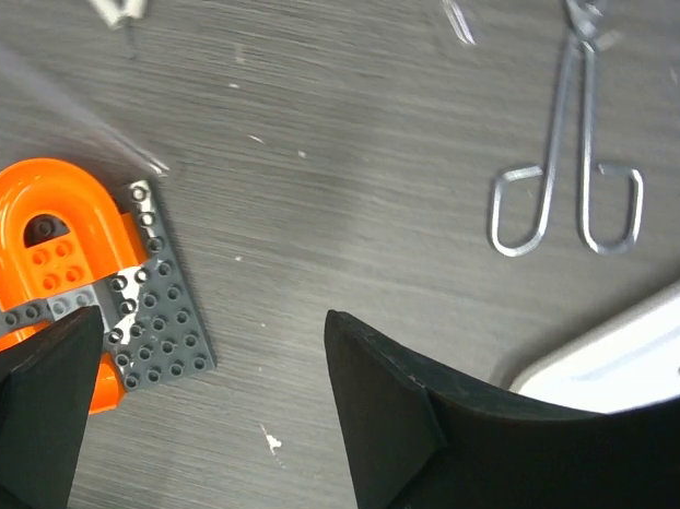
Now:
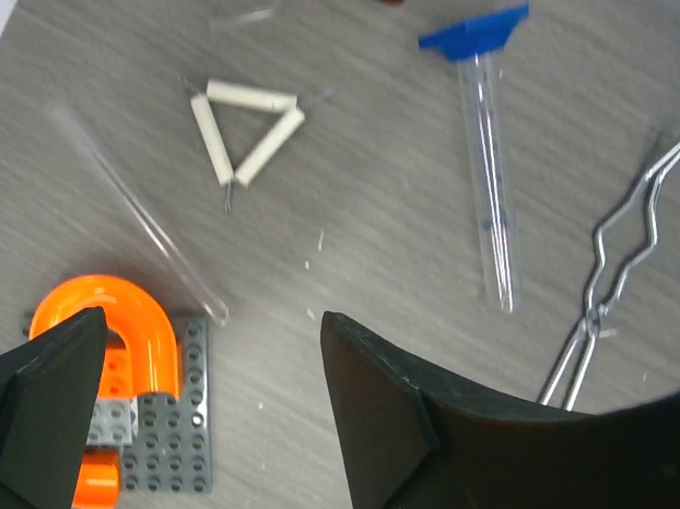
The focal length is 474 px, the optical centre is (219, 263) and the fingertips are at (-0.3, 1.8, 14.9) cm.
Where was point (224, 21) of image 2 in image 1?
out of view
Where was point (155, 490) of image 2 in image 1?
[158, 381]
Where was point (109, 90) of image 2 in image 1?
out of view
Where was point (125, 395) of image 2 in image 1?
[85, 282]
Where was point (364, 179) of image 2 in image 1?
out of view
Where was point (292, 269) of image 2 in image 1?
[219, 96]
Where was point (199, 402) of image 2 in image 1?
[169, 272]
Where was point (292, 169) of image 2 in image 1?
out of view
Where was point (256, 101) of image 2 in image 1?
out of view
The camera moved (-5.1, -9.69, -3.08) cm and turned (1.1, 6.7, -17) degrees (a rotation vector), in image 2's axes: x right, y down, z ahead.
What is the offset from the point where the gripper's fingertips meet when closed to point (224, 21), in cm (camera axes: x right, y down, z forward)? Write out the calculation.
Same point in image 1: out of view, so can't triangulate
Depth by eye ≈ 28.8 cm
Right of the camera = (x − centre x) × depth / focal length = (224 − 219) × 28.8 / 474 = 0.3 cm
Down from the camera = (y − centre y) × depth / focal length = (21 − 263) × 28.8 / 474 = -14.7 cm
Offset = (right, down, depth) − fingertips = (0.3, -14.7, 28.8) − (-0.3, 1.8, 14.9) = (0.6, -16.5, 13.9) cm
Is that point where the fingertips would close? no
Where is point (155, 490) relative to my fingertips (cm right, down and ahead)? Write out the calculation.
Same point in image 1: (158, 381)
Lens distortion: small
Corrected for the turn = (158, 381) rotated by (-1.1, -6.7, 17) degrees = (66, 362)
Parallax in y = 362 − 490 = -128 px
Pixels from centre = 362 − 263 = 99 px
Depth = (focal length × move down − pixels from centre × move ahead) / parallax = (474 × (-9.69) − 99 × (-3.08)) / (-128) = (-4593.06 − (-304.92)) / (-128) = -4288.14 / (-128) = 33.5 cm
Right of the camera ≈ -4.5 cm
Down from the camera ≈ 16.2 cm
Offset = (right, down, depth) − fingertips = (-4.5, 16.2, 33.5) − (-0.3, 1.8, 14.9) = (-4.2, 14.4, 18.6) cm
Is that point where the fingertips would close? no
